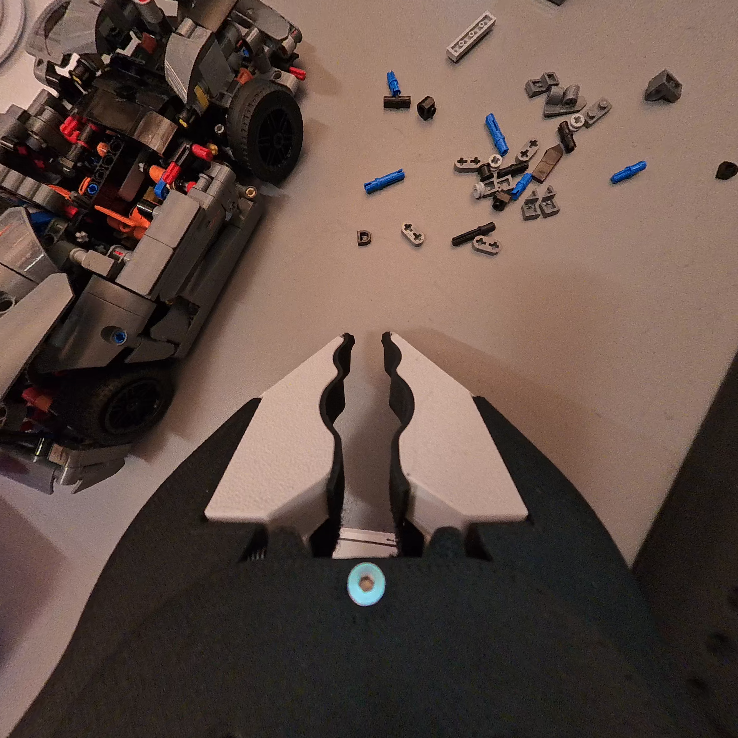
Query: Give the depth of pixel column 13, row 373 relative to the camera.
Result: 10.8 centimeters
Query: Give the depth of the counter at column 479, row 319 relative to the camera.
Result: 17.1 centimeters
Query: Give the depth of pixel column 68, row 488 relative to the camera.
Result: 17.9 centimeters
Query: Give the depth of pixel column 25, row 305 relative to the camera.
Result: 11.3 centimeters
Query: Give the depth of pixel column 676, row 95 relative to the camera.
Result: 16.8 centimeters
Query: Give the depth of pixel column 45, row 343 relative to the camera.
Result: 12.7 centimeters
